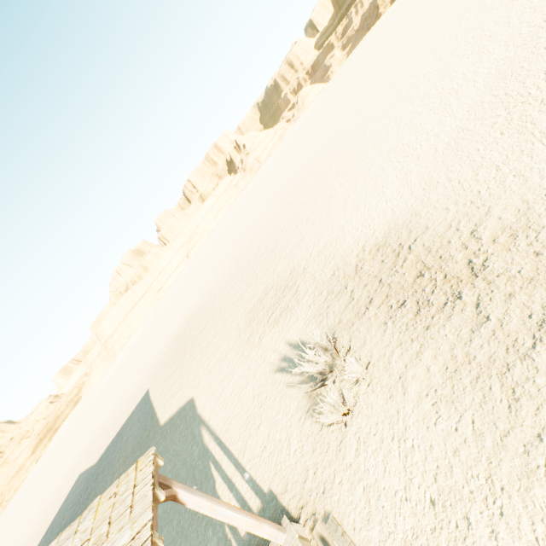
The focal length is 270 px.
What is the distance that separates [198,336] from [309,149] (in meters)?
26.2

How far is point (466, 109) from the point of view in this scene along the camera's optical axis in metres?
9.88

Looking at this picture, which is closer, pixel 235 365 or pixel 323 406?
pixel 323 406

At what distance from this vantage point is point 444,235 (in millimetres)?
6953

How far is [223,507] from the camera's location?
14.8 ft

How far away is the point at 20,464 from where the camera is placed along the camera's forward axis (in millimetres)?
75188

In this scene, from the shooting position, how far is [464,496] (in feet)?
12.1

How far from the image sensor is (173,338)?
93.3ft

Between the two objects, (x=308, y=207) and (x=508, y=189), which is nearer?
(x=508, y=189)

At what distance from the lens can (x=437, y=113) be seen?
1155 centimetres

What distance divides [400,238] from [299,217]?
1072 centimetres

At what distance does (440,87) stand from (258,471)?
17.3 m

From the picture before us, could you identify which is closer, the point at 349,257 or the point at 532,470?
the point at 532,470

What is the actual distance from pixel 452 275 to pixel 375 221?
454cm

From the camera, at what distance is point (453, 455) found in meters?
4.06

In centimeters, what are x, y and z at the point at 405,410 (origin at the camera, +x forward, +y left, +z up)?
(502, -244, -253)

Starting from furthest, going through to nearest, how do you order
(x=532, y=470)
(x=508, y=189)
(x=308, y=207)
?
(x=308, y=207) > (x=508, y=189) > (x=532, y=470)

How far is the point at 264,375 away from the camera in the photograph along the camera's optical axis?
9.69 metres

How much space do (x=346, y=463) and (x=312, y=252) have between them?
9030 millimetres

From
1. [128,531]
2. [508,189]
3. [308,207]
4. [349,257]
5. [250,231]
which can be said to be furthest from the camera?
[250,231]

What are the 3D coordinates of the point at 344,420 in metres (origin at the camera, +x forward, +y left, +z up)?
(5.94, -1.55, -3.20)

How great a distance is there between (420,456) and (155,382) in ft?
74.0

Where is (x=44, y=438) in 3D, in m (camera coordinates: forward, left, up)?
(78.50, 65.62, -47.47)
